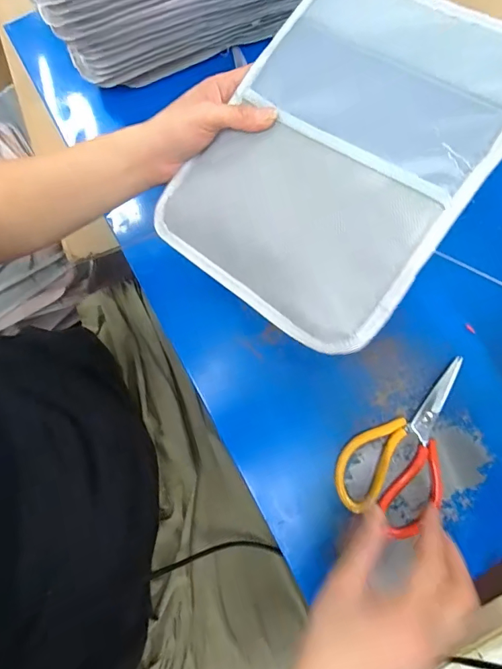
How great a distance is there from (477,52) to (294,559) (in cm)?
50.3

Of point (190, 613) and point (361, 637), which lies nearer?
point (361, 637)

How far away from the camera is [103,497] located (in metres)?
0.371

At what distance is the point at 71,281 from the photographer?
2.094ft

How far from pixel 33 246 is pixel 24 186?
60 mm

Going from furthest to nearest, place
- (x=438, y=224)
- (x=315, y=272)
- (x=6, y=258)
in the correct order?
(x=6, y=258) > (x=315, y=272) > (x=438, y=224)

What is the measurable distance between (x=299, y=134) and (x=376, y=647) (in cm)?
40.0

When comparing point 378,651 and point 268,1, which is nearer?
point 378,651

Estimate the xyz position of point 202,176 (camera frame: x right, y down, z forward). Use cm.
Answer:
(-4.4, -15.0, 37.4)

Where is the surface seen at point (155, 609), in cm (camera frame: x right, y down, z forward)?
(-10.0, 28.8, 47.6)

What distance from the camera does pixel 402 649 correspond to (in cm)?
30.9

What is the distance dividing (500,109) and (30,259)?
602 mm

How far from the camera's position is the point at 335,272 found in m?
0.337

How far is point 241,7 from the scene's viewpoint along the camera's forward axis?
0.460 meters

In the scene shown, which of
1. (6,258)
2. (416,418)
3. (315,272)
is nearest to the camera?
(315,272)

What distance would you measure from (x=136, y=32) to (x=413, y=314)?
0.461 meters

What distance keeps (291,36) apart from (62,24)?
0.857 feet

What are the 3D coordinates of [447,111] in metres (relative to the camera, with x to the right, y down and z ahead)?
(0.162, -0.185, 0.315)

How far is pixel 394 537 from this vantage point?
1.405 feet

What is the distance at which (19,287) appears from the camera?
62.4 cm

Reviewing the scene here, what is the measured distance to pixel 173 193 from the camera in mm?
382

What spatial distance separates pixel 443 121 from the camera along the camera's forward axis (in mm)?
317

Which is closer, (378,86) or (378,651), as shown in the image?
(378,651)
